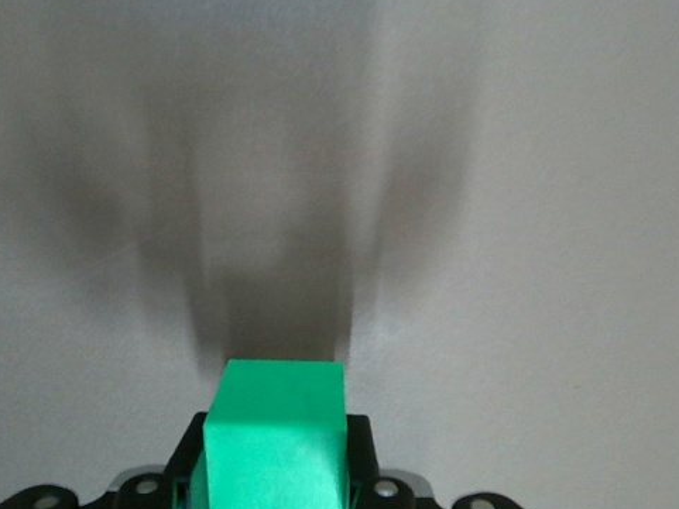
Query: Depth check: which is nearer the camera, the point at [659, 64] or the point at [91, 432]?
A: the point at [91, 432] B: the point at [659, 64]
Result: B: the point at [659, 64]
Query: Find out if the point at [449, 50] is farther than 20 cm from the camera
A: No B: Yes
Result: A: No
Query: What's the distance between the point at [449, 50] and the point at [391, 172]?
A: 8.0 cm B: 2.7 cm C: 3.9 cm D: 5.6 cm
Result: C: 3.9 cm
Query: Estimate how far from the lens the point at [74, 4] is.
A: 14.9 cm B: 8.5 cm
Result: A: 14.9 cm
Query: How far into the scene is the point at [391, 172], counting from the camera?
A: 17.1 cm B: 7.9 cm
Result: A: 17.1 cm
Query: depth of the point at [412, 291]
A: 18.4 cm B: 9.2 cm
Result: A: 18.4 cm
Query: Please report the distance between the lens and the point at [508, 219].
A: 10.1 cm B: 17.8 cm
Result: B: 17.8 cm
